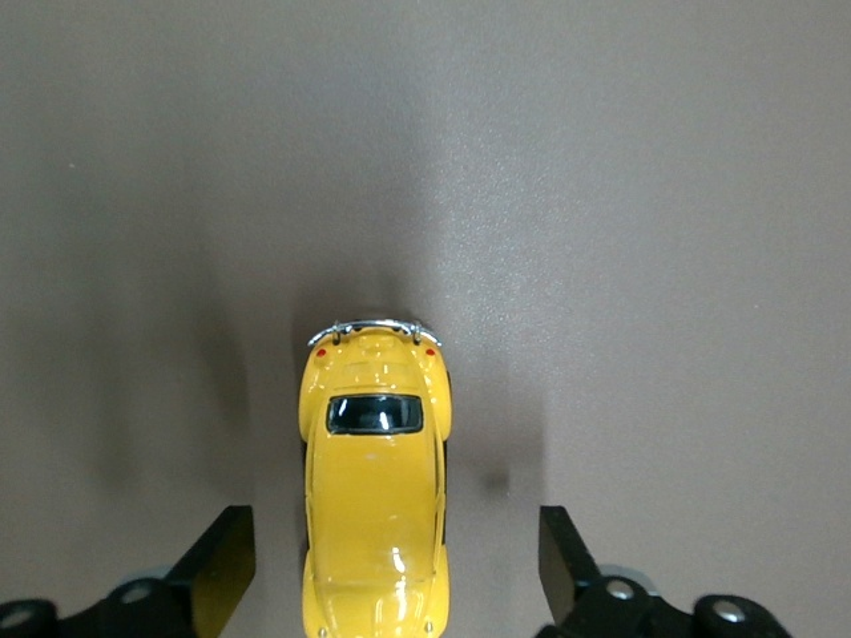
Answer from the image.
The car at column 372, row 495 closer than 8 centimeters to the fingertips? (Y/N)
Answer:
Y
